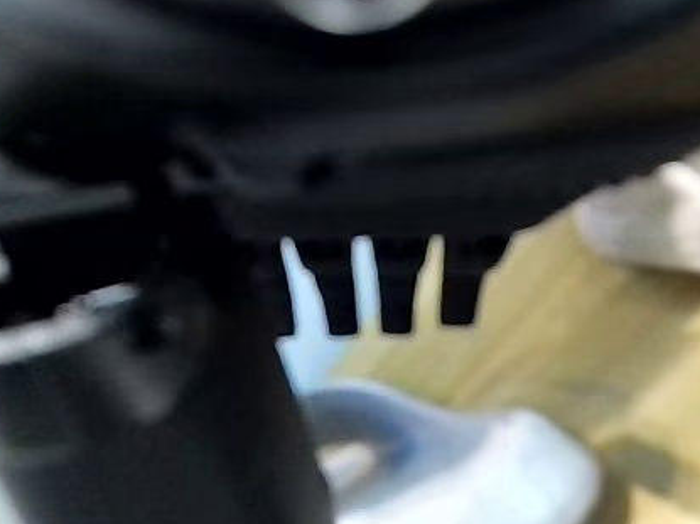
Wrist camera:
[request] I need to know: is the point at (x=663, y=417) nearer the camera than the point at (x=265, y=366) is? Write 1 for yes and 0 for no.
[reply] 0
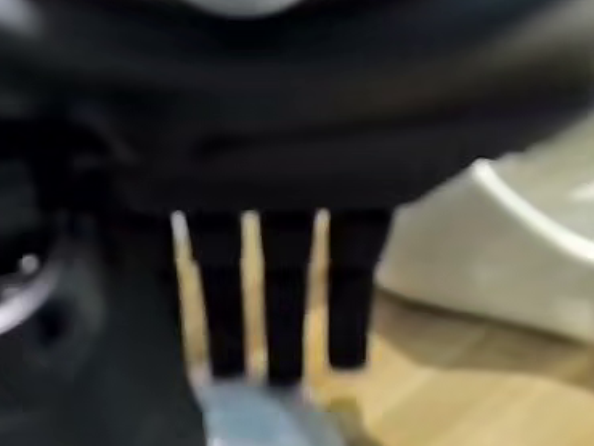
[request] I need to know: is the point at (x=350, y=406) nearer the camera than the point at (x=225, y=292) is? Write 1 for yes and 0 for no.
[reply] 0
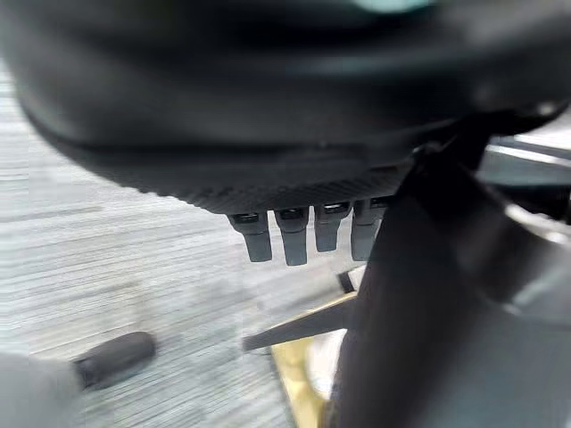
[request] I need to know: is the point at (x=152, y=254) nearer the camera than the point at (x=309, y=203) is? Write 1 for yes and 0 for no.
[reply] 0
